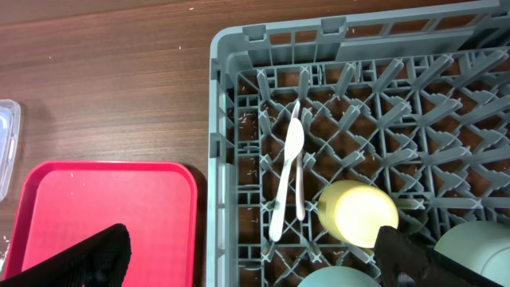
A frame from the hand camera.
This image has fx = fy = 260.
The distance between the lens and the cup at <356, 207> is 24.0 centimetres.
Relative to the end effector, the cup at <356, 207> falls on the right.
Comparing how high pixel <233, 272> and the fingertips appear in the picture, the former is lower.
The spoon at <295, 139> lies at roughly 32.3 centimetres from the camera.
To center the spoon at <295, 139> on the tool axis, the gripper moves 5.2 centimetres to the right and 6.0 centimetres down.
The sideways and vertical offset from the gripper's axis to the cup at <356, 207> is 9.6 centimetres to the right and 8.3 centimetres down.
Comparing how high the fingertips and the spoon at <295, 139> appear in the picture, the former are lower.
